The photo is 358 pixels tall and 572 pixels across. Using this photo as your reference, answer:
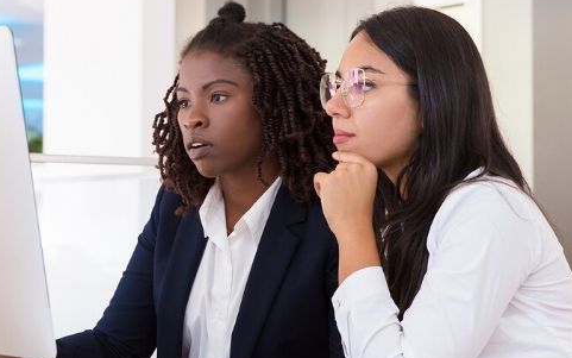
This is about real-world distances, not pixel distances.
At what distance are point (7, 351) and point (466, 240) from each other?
573 millimetres

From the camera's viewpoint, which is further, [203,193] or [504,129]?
[504,129]

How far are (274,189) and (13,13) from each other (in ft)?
35.8

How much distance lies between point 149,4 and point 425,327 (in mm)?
3810

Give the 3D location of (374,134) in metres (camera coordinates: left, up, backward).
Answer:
(-0.12, 0.06, -1.70)

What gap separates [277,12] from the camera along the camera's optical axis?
487cm

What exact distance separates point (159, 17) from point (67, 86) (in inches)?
30.6

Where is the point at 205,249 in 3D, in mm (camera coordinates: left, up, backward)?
(136, -118, -2007)

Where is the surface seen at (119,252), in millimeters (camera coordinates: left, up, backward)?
(599, -266, -4275)

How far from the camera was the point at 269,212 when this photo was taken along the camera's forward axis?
2000 mm

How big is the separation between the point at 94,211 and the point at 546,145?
1.57 metres

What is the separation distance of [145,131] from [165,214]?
9.86ft

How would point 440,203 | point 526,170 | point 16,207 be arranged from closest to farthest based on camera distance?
point 16,207
point 440,203
point 526,170

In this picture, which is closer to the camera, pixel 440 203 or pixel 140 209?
pixel 440 203

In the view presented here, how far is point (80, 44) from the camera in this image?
5554 mm

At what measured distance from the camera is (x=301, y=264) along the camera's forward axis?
73.9 inches

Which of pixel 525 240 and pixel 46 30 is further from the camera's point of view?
pixel 46 30

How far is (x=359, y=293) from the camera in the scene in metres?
1.50

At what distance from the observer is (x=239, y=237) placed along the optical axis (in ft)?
6.54

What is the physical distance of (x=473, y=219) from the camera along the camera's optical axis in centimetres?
150

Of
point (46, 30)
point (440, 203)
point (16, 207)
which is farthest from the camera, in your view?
point (46, 30)

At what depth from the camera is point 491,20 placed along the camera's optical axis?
395 centimetres

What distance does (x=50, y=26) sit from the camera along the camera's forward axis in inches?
224
